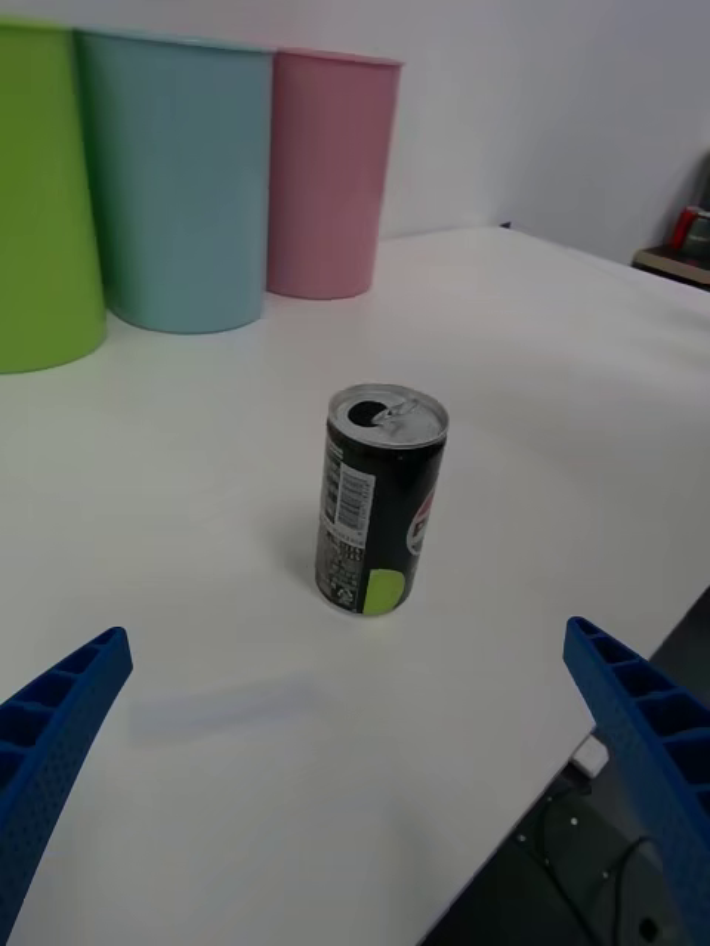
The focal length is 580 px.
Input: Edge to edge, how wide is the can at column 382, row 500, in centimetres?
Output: 4.9 cm
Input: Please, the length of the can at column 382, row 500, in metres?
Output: 0.113 m
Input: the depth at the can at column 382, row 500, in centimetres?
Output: 24.5 cm
